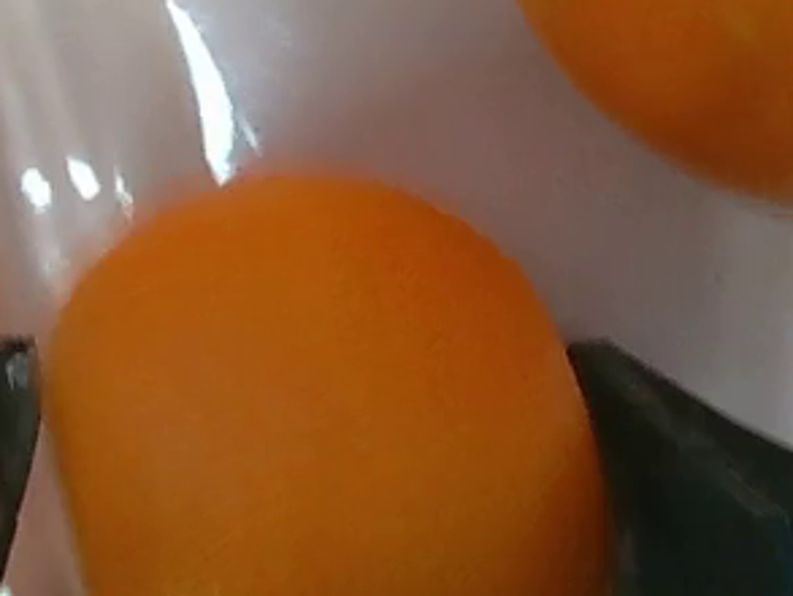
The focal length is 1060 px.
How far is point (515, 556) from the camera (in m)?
0.108
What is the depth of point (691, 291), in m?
0.143
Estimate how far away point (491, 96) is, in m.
0.146
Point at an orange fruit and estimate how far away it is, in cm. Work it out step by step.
Pixel: (320, 423)
Edge pixels: (80, 556), (594, 452)
Span in the image = sqrt((594 - 80)^2 + (556 - 452)^2) = 524 px
Real span ≈ 5.8 cm
Depth = focal length * real span / span in the image = 1060 * 5.8 / 524 = 11.7 cm
